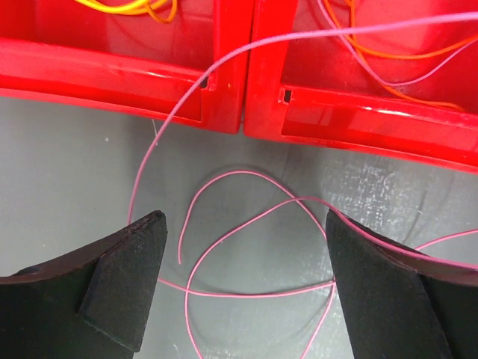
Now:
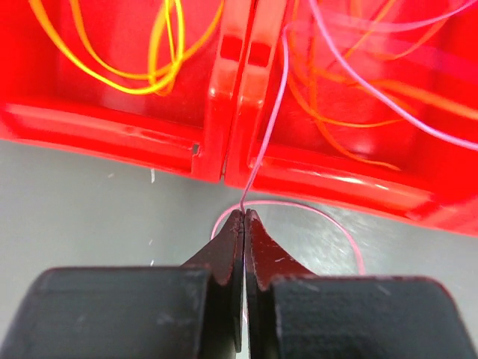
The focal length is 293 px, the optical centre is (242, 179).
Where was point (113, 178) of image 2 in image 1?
[110, 142]
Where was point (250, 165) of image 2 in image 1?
[283, 101]
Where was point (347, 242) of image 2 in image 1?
[397, 210]
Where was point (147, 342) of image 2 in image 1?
on the gripper
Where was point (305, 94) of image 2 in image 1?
[342, 21]
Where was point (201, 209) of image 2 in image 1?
[217, 175]
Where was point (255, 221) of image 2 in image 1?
on the gripper
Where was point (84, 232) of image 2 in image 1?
[81, 208]
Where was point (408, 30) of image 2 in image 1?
out of view
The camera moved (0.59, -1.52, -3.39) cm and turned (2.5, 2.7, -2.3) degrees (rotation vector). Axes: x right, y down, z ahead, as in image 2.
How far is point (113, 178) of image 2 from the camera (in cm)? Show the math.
Match in image 1: (110, 142)
Lens distortion: small
Without the rotation = (110, 142) rotated by (-2.5, -2.7, 2.3) degrees = (95, 149)
Disparity in y = 149 - 178 = -29 px
Pixels from centre = 149 - 179 = -30 px
Depth = (focal length * move down - pixels from centre * move ahead) / disparity = (293 * (-1.52) - (-30) * (-3.39)) / (-29) = (-445.36 - 101.7) / (-29) = -547.06 / (-29) = 18.9 cm
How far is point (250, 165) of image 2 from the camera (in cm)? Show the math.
Match in image 1: (283, 101)
Lens distortion: small
Without the rotation = (283, 101) rotated by (-2.5, -2.7, 2.3) degrees = (271, 116)
Disparity in y = 116 - 165 = -49 px
Pixels from centre = 116 - 179 = -63 px
Depth = (focal length * move down - pixels from centre * move ahead) / disparity = (293 * (-1.52) - (-63) * (-3.39)) / (-49) = (-445.36 - 213.57) / (-49) = -658.93 / (-49) = 13.4 cm
